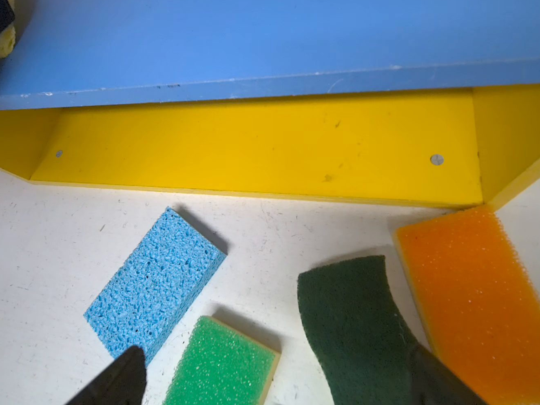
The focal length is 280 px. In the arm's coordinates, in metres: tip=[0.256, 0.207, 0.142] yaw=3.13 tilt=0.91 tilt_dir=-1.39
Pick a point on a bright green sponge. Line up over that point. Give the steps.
Bright green sponge: pixel (216, 385)
Where the gripper would land: (312, 344)
Gap right in the picture ≈ -0.073 m
Gap up in the picture ≈ -0.025 m
Picture right, in the arm's axes = (cos(yaw), sin(yaw)) = (cos(3.13), sin(3.13)) = (-1.000, 0.012)
Picture up, in the arm's axes = (-sin(yaw), cos(yaw)) = (-0.012, -1.000)
Move = gap right × picture right + gap up × picture up = -0.073 × (-1.000, 0.012) + (-0.025) × (-0.012, -1.000) = (0.073, 0.024) m
Goal = tip + move = (0.256, 0.207) + (0.073, 0.024) = (0.329, 0.231) m
Length of the move = √(0.073² + 0.024²) = 0.077 m
Lined up before the move (within 0.02 m)? 0.077 ≥ 0.02, so no
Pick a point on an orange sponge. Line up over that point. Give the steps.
Orange sponge: pixel (479, 304)
Where the gripper would land: (312, 344)
Gap right in the picture ≈ 0.111 m
Gap up in the picture ≈ 0.022 m
Picture right, in the arm's axes = (cos(yaw), sin(yaw)) = (cos(3.13), sin(3.13)) = (-1.000, 0.012)
Picture up, in the arm's axes = (-sin(yaw), cos(yaw)) = (-0.012, -1.000)
Move = gap right × picture right + gap up × picture up = 0.111 × (-1.000, 0.012) + 0.022 × (-0.012, -1.000) = (-0.111, -0.021) m
Goal = tip + move = (0.256, 0.207) + (-0.111, -0.021) = (0.145, 0.186) m
Length of the move = √((-0.111)² + (-0.021)²) = 0.113 m
Lined up before the move (within 0.02 m)? 0.113 ≥ 0.02, so no
